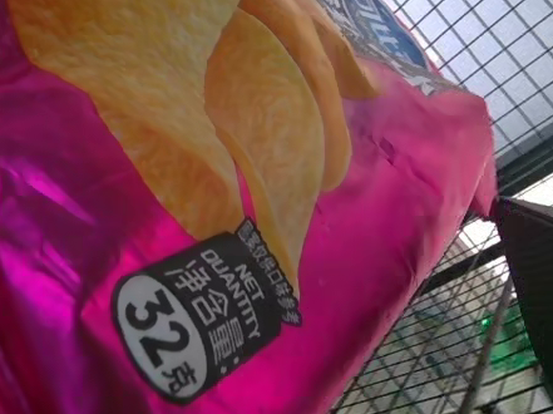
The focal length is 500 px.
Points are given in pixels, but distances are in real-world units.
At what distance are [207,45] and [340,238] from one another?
0.036 m

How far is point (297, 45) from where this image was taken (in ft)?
0.277

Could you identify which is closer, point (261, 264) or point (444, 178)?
point (261, 264)

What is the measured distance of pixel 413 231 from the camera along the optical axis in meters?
0.090

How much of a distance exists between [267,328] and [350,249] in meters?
0.019

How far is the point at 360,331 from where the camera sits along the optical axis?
75 millimetres

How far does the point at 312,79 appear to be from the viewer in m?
0.083

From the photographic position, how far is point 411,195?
0.308 feet

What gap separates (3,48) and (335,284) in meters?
0.055

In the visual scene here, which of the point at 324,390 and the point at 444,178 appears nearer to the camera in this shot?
the point at 324,390

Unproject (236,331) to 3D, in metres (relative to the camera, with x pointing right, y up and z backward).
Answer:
(-0.005, -0.017, -0.067)

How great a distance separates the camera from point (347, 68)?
3.71 inches

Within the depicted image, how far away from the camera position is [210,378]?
0.211 ft

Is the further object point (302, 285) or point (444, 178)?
point (444, 178)

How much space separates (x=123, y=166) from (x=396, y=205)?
5.0cm

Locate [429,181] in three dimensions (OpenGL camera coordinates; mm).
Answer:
(31, 5, -99)

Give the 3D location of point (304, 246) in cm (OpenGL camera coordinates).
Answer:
(0.4, -0.6, -7.7)

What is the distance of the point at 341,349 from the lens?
0.073 metres

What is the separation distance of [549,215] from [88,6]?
78 millimetres

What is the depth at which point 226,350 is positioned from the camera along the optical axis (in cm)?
6.7

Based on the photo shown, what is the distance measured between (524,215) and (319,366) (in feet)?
0.151
